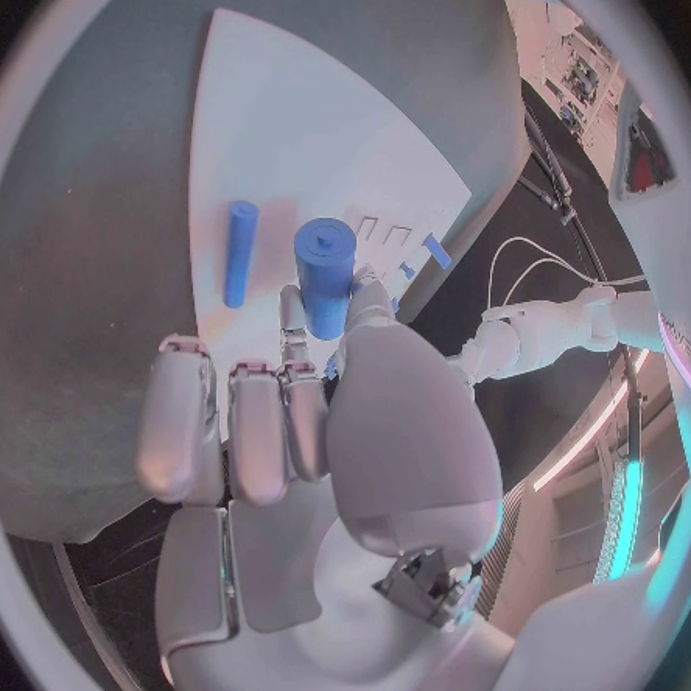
Depth to the point at (245,164), please.
(1) 7.4 cm
(2) 14.6 cm
Answer: 1
Out of the point at (461,139) and the point at (357,114), which is closer in?
(1) the point at (357,114)
(2) the point at (461,139)
Answer: 1
camera to the point at (439,176) distance pls
(1) 11.5 cm
(2) 18.4 cm
(3) 29.3 cm
Answer: 2
What distance separates the point at (486,238) from the point at (262,301)?
(1) 45.5 cm
(2) 198.8 cm
(3) 74.4 cm
(4) 121.6 cm
Answer: 3
I'd like the distance from the camera to the point at (243,271).
(1) 9.9 cm
(2) 5.0 cm
Answer: 1
Measure the point at (245,164) to the point at (357,114), straight line.
(1) 6.5 cm
(2) 4.6 cm
(3) 9.2 cm
(4) 3.3 cm
Answer: 1
What's the distance from my viewpoint to the point at (262,301)?
(1) 7.7 cm
(2) 14.8 cm
Answer: 2
Say the depth of the point at (486,238).
(1) 14.5 cm
(2) 58.5 cm
(3) 29.1 cm
(4) 7.2 cm
Answer: 2
